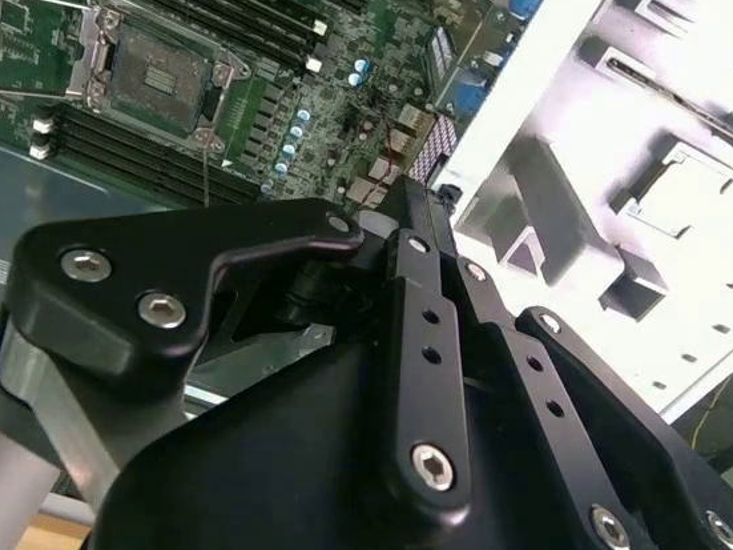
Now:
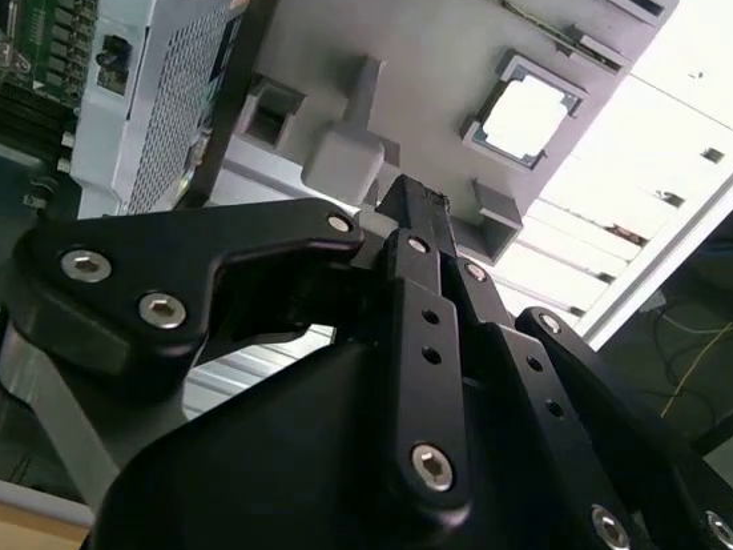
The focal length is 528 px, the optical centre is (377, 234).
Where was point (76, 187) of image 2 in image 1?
hidden
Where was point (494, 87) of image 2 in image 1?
[653, 168]
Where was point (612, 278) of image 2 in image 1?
[727, 329]
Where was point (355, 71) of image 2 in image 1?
[526, 150]
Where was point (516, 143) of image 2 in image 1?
[667, 216]
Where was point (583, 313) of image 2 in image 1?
[695, 360]
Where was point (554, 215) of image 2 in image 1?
[684, 274]
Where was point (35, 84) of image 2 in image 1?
[224, 162]
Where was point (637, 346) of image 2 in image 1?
hidden
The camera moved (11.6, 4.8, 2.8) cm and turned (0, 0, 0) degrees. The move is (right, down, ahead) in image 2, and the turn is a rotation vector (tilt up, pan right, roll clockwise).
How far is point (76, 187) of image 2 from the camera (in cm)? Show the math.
In image 1: hidden, so can't triangulate
Depth ≈ 36.1 cm
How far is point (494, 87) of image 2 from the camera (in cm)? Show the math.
In image 1: (653, 168)
Lens distortion: small
Without the rotation = (653, 168) rotated by (0, 0, 0) degrees = (653, 168)
Parallax in x = 653 - 494 = 159 px
Pixels from centre = 653 - 377 = 276 px
Depth = (focal length * move right - pixels from centre * move ahead) / parallax = (528 * 11.6 - 276 * 2.8) / 159 = (6124.8 - 772.8) / 159 = 5352 / 159 = 33.7 cm
